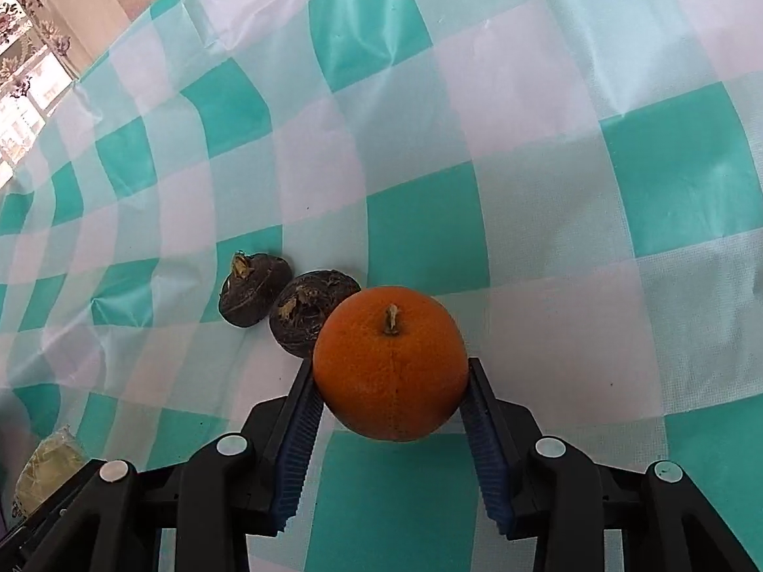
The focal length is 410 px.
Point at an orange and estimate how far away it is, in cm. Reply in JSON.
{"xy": [389, 349], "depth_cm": 9.7}
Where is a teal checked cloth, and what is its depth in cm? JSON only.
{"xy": [589, 92], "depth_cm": 13.2}
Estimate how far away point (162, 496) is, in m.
0.063
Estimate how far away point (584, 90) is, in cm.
13.3
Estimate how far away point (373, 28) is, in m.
0.168
